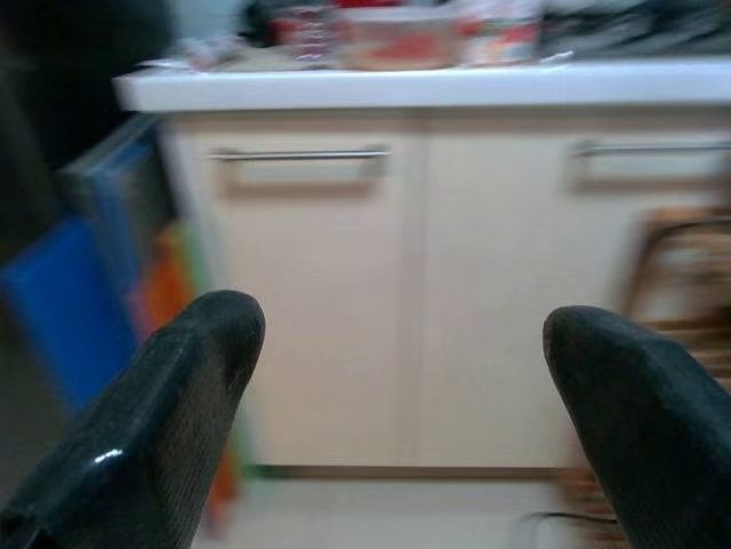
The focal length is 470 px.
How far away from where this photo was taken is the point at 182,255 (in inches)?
25.05

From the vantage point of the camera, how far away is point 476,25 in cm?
51.9

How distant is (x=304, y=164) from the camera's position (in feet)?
1.93

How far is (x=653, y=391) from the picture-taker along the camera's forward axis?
68 millimetres

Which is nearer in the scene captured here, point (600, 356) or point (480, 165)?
point (600, 356)

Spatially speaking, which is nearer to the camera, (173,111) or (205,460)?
(205,460)

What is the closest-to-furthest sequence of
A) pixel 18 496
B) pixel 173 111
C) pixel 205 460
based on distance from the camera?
pixel 18 496 → pixel 205 460 → pixel 173 111

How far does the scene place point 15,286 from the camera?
1.613 ft

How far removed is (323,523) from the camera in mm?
868

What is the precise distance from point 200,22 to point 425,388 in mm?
877

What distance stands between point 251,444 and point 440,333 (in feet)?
1.45

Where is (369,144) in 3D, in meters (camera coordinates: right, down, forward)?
(0.001, -0.159, 0.572)

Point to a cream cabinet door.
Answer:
(320, 297)

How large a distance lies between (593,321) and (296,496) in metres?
0.95

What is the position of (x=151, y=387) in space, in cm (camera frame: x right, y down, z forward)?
(-3.0, 1.5, 6.3)

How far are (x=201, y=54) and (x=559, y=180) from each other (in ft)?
1.53

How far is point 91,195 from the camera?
513mm

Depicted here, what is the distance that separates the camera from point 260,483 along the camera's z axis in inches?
37.17

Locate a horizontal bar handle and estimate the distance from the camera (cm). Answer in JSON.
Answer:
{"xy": [299, 153], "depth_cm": 57.6}
